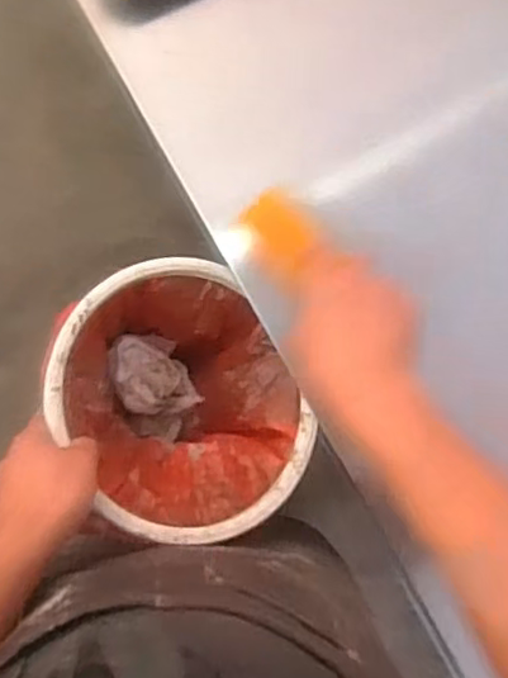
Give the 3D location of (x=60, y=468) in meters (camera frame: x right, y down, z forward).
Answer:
(-0.146, 0.092, 0.603)

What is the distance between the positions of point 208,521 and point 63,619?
0.23 m

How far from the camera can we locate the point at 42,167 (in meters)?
1.39

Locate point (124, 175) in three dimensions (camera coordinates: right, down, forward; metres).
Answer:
(-0.243, -0.313, 1.395)

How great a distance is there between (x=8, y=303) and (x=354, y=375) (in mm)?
1003

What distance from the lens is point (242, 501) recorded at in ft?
2.36

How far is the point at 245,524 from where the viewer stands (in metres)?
0.69

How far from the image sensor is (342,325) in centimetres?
55.5

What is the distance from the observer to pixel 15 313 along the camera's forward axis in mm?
1408

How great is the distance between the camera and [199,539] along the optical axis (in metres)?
0.67

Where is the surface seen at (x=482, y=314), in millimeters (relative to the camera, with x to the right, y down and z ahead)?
(219, -28, 729)

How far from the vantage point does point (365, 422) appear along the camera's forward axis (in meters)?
0.54

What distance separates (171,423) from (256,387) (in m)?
0.14

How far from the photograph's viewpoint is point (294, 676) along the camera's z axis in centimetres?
47.3

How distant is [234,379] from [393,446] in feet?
0.96

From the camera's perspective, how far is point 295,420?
29.51 inches
